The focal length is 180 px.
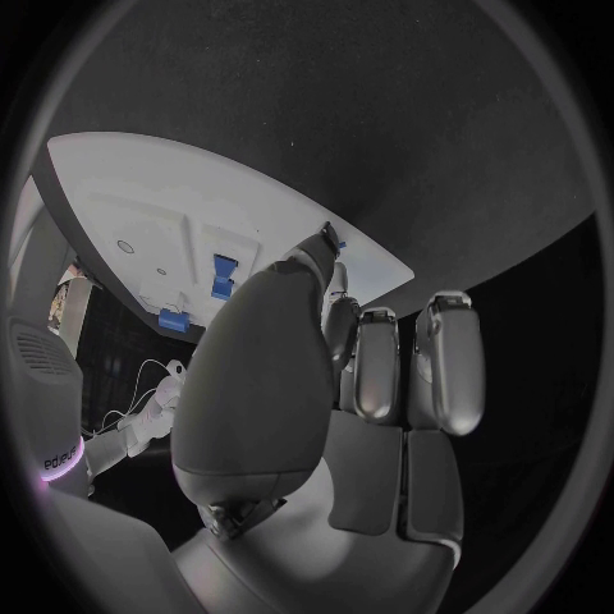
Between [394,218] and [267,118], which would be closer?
[267,118]

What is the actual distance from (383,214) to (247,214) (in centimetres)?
10.5

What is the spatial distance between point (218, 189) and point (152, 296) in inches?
7.97

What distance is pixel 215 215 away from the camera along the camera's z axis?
0.12m

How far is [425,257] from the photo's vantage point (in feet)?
0.51

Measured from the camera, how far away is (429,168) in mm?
83

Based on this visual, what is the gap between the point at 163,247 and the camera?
12.9 cm

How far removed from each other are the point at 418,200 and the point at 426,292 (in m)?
0.14

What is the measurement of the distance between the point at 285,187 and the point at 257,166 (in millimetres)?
22

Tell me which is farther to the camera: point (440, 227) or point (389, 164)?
point (440, 227)

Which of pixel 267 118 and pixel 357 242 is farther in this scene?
pixel 357 242

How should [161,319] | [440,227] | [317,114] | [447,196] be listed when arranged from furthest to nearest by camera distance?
[161,319]
[440,227]
[447,196]
[317,114]

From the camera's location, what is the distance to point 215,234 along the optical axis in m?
0.12

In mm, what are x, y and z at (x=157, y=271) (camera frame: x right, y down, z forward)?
(-184, -35, 162)

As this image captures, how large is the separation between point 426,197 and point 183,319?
0.39m

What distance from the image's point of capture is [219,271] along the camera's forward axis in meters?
0.14

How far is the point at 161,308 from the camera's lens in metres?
0.27

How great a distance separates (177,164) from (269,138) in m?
0.06

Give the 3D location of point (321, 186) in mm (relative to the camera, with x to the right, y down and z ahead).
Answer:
(9, -66, 106)

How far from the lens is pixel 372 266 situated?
6.70 inches

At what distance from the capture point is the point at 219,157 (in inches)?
3.33

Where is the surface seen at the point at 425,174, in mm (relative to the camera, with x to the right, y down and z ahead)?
(81, -73, 88)

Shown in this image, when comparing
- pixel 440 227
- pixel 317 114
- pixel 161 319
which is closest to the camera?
pixel 317 114
